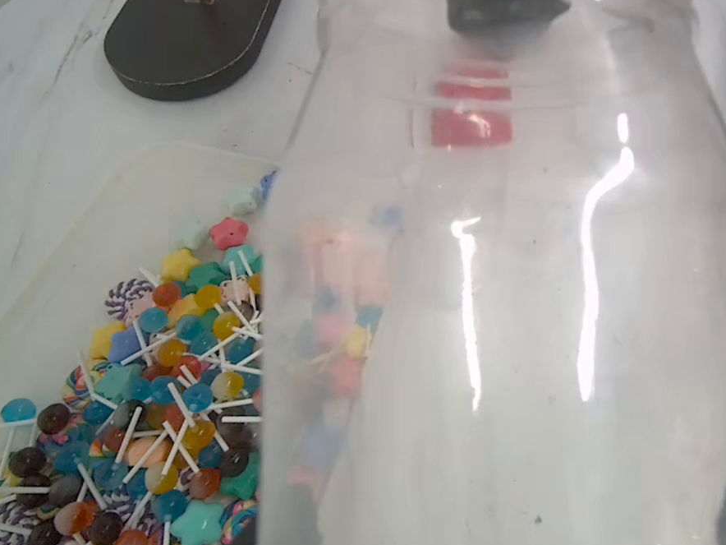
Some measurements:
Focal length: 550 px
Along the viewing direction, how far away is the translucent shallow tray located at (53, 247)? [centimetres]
About 43.6 centimetres.
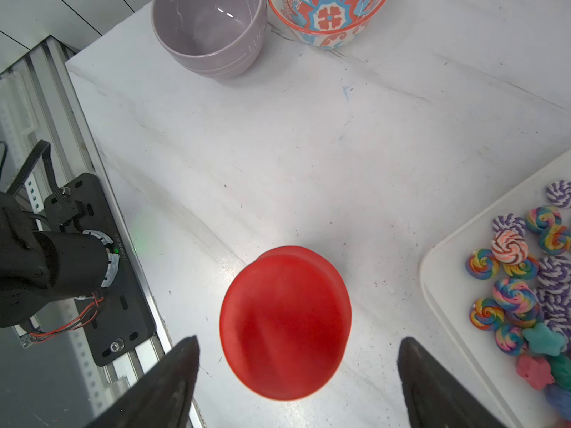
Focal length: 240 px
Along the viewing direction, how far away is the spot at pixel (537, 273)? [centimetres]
About 19.9 centimetres.
